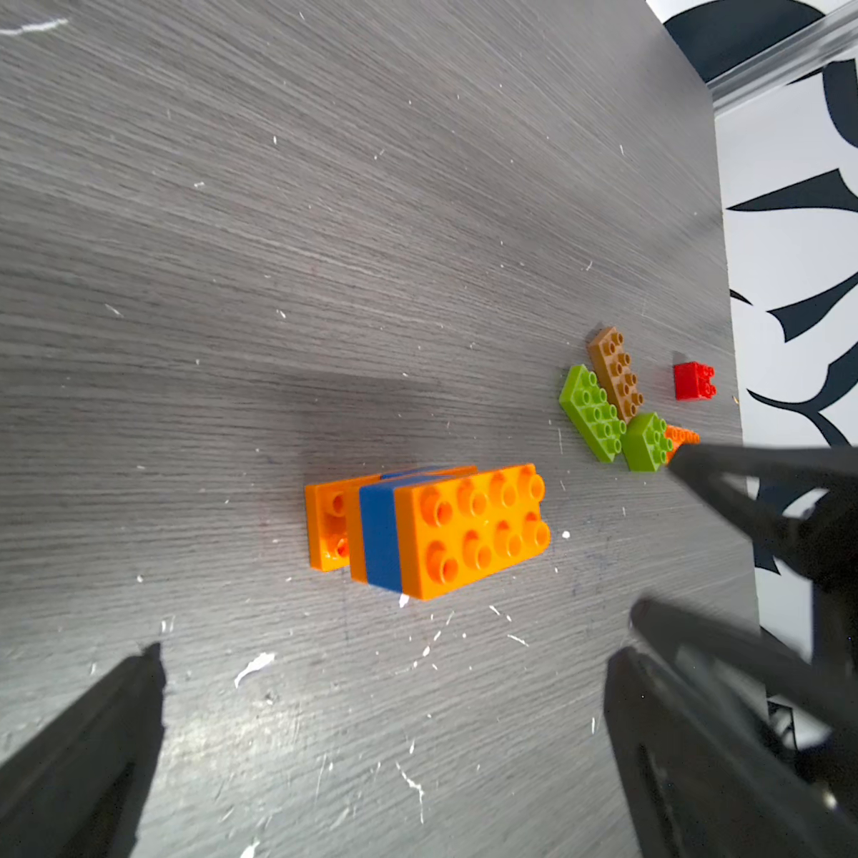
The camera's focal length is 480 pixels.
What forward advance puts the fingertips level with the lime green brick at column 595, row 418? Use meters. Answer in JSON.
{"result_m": 0.226}
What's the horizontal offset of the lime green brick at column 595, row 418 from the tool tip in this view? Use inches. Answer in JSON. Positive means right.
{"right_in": 6.0}
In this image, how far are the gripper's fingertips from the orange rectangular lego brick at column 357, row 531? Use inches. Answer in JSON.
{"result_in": 2.8}
